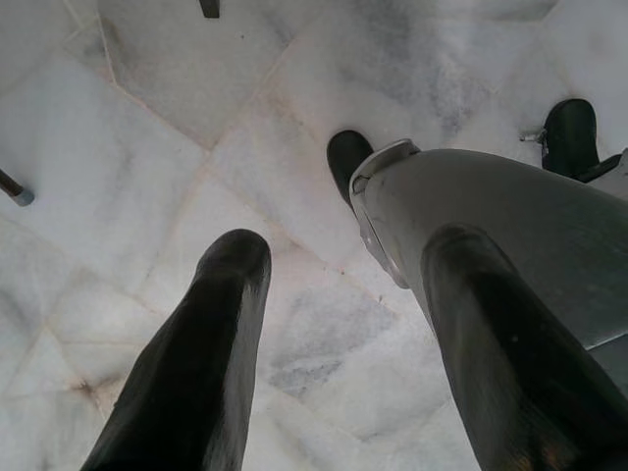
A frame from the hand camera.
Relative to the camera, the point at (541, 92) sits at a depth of 55.3 centimetres.
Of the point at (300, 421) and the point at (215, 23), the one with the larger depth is the point at (300, 421).
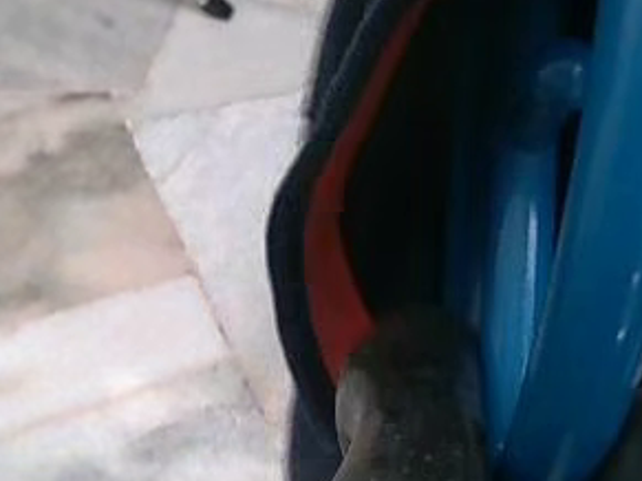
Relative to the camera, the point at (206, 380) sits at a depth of 89.8 centimetres.
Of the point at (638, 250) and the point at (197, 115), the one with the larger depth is the point at (197, 115).
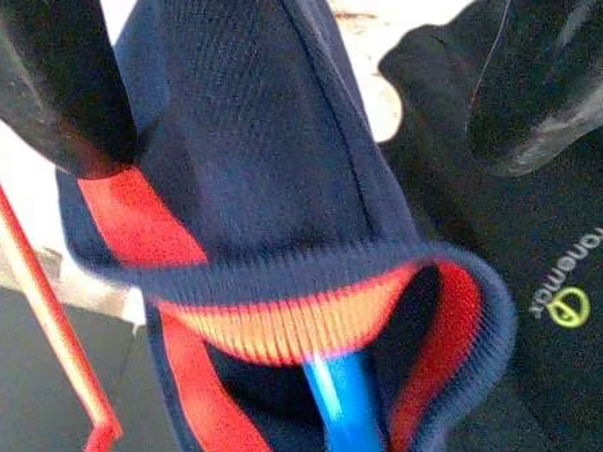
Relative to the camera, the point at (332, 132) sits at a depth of 8.3 centimetres.
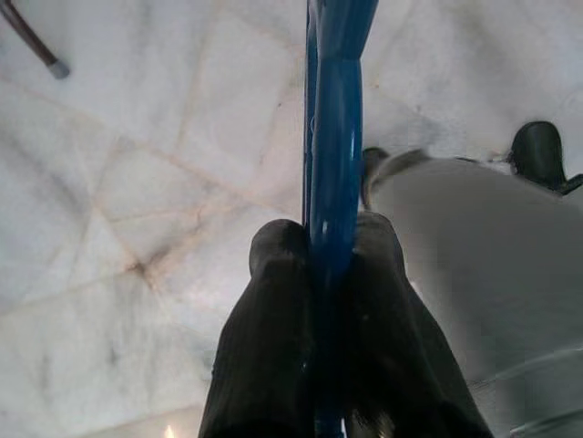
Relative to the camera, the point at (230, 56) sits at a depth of 57.4 centimetres.
